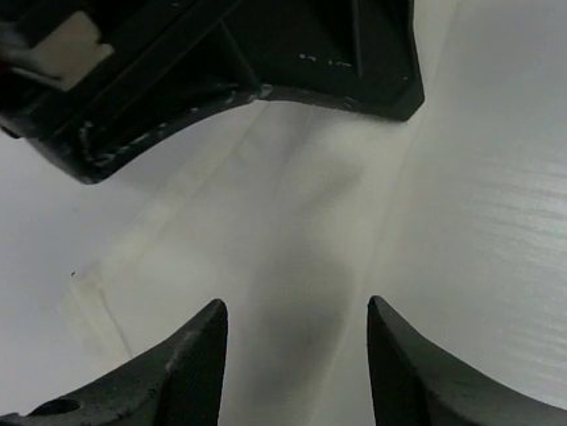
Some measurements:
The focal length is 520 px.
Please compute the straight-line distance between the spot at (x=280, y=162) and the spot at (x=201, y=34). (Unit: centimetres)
11.1

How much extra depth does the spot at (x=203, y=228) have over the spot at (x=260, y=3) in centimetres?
9.5

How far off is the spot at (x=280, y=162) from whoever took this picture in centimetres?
19.9

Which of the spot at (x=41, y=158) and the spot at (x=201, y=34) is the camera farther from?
spot at (x=41, y=158)

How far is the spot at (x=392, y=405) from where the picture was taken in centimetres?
10.7

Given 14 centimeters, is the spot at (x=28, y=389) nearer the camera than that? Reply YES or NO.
NO

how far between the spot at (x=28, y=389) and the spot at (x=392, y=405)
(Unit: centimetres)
18.8

